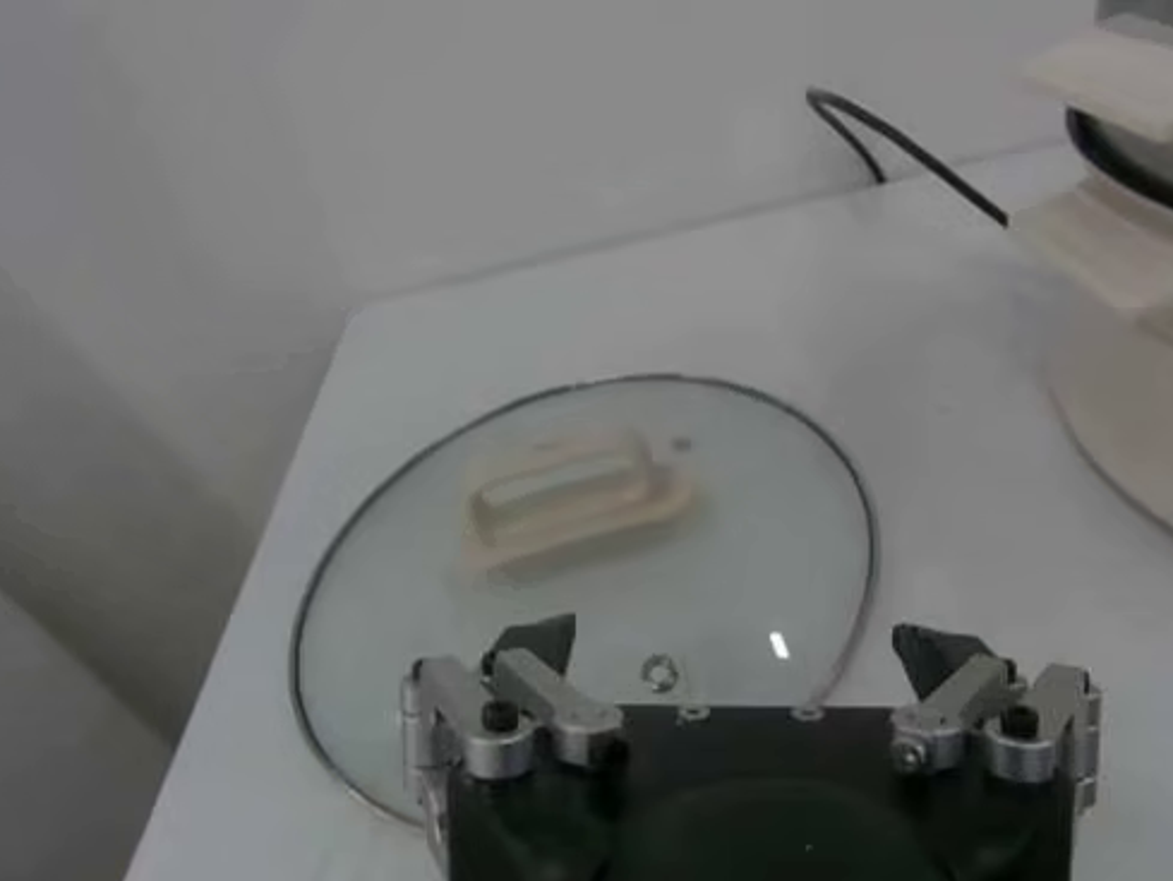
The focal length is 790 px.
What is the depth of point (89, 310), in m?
0.614
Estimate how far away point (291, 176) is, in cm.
58.4
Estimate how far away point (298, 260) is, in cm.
62.2
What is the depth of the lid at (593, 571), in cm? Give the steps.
Physical span ≈ 28.3 cm
Opposite edges: (290, 659), (864, 494)
Apparent span = √((864 - 290)² + (659 - 494)²) = 597 px
Distance from the camera = focal length · physical span / apparent span = 790 · 28.3 / 597 = 37.4 cm
